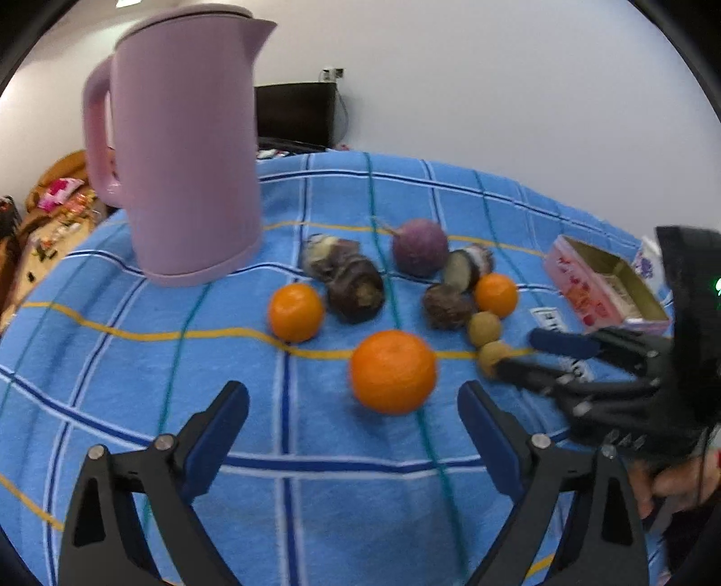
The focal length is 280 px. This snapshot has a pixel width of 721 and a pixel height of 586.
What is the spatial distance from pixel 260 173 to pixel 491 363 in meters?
0.326

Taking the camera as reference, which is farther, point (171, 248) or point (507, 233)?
point (507, 233)

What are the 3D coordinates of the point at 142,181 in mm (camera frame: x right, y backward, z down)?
(-154, -142, -93)

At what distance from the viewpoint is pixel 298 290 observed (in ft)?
0.558

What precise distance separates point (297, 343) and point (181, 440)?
0.112 m

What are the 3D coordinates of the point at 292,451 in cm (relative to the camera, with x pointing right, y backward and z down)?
(-3.0, -12.0, 7.0)

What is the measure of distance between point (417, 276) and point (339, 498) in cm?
18.8

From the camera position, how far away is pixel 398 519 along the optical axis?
97mm

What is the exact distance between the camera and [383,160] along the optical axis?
32.0cm

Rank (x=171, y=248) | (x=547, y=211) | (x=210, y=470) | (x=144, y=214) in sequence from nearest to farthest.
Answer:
(x=210, y=470), (x=144, y=214), (x=171, y=248), (x=547, y=211)

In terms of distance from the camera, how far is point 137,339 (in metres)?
0.157

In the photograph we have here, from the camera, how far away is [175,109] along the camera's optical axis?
0.386ft

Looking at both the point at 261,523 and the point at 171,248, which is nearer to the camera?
the point at 261,523

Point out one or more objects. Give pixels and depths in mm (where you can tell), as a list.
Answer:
- round purple fruit [419,246]: 211 mm
- open pink box [604,289]
- blue checked cloth [316,505]: 100 mm
- brown fruits [484,329]: 178 mm
- pink kettle [189,149]: 144 mm

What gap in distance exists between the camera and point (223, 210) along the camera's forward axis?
0.628ft

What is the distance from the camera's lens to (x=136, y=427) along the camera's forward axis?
114 millimetres

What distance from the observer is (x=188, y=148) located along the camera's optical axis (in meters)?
0.142

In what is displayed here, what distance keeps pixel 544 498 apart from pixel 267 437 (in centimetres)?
12.2
